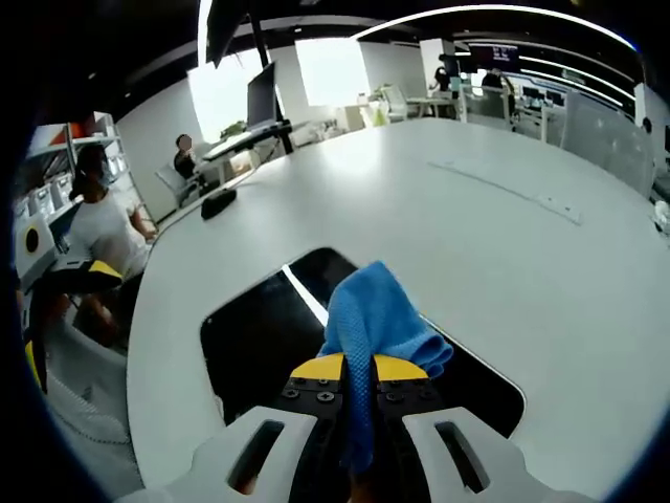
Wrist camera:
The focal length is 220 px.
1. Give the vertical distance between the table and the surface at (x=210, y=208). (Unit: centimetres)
1.5 cm
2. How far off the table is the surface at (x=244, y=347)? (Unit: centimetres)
0.0 cm
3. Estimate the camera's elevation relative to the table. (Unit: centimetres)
13.6 cm
